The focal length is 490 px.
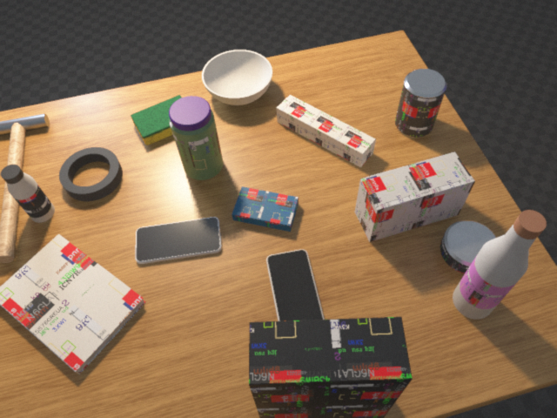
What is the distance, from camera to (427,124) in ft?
2.98

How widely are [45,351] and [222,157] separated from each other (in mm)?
430

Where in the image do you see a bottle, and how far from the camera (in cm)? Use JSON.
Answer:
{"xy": [28, 193], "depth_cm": 79.9}

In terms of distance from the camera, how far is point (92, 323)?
738 millimetres

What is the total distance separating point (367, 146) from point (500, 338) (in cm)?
37.9

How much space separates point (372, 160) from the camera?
0.91 metres

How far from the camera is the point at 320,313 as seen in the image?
74.3 centimetres

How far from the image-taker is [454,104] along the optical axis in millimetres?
1967

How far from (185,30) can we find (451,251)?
1901mm

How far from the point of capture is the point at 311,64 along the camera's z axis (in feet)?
3.50

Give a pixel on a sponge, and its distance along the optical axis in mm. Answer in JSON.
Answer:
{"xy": [154, 121], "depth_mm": 949}

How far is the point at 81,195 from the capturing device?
867 millimetres

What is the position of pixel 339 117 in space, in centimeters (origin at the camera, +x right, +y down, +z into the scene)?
(12.2, -18.3, 97.6)

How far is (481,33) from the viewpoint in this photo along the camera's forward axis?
2201 mm

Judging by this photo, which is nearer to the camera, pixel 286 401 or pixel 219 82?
pixel 286 401

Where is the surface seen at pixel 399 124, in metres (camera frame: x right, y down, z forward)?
(0.230, -0.162, 0.936)

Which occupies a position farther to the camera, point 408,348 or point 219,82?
point 219,82

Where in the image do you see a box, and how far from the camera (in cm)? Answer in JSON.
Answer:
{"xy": [327, 367], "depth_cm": 49.8}

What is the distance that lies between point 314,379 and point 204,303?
0.32m

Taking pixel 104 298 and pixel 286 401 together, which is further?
pixel 104 298

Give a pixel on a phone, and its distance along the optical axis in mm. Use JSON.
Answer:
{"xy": [177, 240], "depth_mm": 822}
